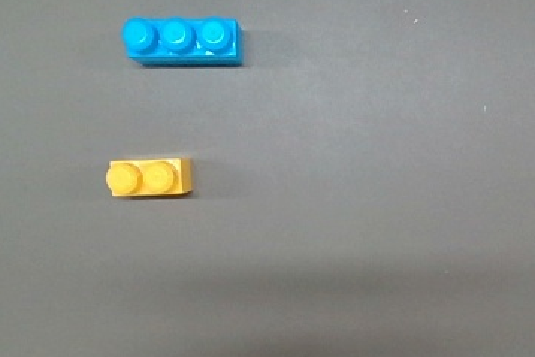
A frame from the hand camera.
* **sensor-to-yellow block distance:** 49.6 centimeters
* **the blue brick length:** 9.6 centimeters
